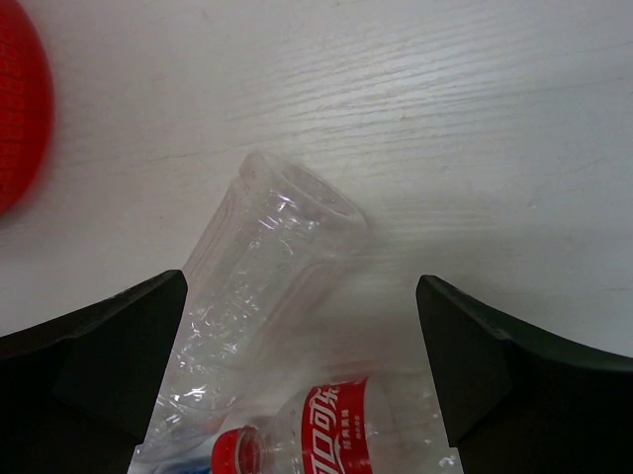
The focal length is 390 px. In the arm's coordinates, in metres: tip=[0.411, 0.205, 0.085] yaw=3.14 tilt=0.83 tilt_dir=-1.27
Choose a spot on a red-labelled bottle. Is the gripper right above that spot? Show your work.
Red-labelled bottle: at (341, 434)
Going straight down, the gripper lands at: (343, 260)
Offset right in the image ≈ 0.013 m
Offset up in the image ≈ -0.069 m
Image right, in the arm's axes = (cos(yaw), sin(yaw)) = (cos(3.14), sin(3.14)) = (-1.000, 0.002)
Image up, in the arm's axes = (-sin(yaw), cos(yaw)) = (-0.002, -1.000)
Move = offset right × image right + offset up × image up = 0.013 × (-1.000, 0.002) + (-0.069) × (-0.002, -1.000) = (-0.013, 0.069) m
Goal = tip + move = (0.411, 0.205) + (-0.013, 0.069) = (0.398, 0.274) m
Length of the move = √((-0.013)² + 0.069²) = 0.070 m
Lined up (within 0.02 m)? 0.070 ≥ 0.02, so no
